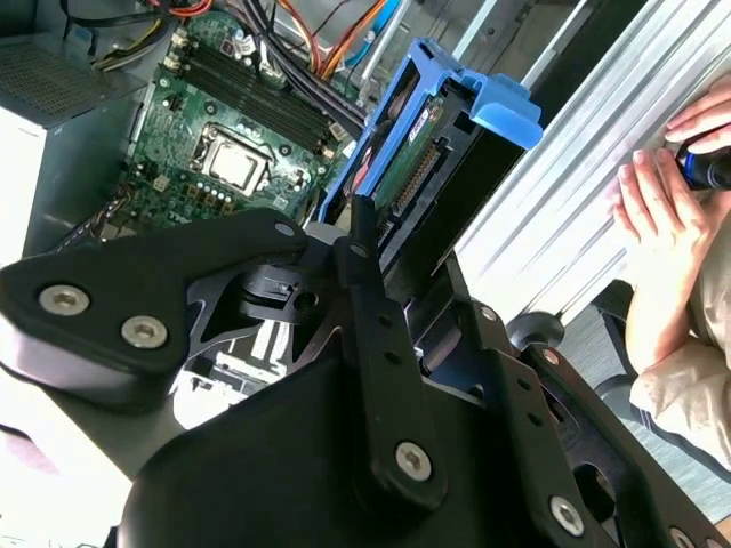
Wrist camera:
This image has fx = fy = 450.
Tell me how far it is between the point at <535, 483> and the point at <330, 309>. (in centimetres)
roughly 5.4 centimeters
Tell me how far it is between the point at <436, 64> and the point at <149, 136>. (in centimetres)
roughly 36.7 centimeters
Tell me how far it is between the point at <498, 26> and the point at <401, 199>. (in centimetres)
roughly 32.0 centimeters
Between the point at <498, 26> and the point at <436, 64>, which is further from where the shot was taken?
the point at <498, 26>
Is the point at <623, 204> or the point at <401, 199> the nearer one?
the point at <401, 199>
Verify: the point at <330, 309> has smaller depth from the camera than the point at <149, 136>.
yep
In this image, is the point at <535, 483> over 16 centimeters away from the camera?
nope
